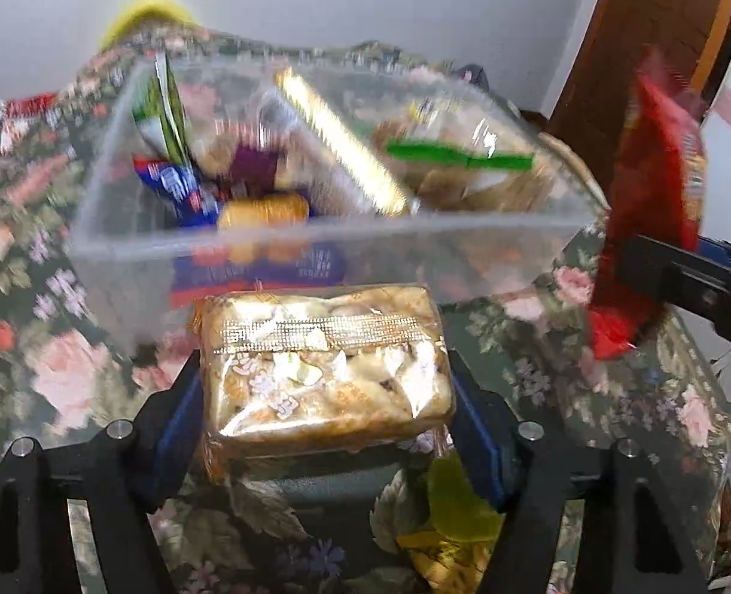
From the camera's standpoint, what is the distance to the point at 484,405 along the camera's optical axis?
0.089 meters

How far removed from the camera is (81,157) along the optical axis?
204mm

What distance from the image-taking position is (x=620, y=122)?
142.4cm

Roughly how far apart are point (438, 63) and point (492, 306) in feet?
5.408

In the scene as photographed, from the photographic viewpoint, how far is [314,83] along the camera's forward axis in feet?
0.700

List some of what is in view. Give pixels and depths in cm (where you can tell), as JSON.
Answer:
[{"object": "clear-wrapped golden cracker block", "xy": [324, 365]}, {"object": "clear plastic storage bin", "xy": [327, 234]}, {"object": "floral-cloth worktop", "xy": [46, 371], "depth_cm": 12.4}]

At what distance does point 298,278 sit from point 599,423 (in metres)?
0.198

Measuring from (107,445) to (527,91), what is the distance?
231.2 centimetres

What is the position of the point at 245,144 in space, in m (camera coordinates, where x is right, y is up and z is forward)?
(-0.046, 0.059, 0.128)

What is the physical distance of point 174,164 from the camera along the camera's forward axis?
0.504 feet

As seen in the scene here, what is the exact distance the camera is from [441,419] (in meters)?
0.099

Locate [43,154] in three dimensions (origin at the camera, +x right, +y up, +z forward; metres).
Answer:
(-0.301, 0.127, 0.226)

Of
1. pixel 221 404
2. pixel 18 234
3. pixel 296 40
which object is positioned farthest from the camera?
pixel 296 40

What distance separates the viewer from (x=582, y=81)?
5.039 ft

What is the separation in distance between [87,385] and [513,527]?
0.567 ft

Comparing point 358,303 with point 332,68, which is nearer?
point 358,303

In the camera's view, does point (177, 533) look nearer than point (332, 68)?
Yes

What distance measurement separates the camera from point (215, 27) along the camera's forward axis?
95.3 cm
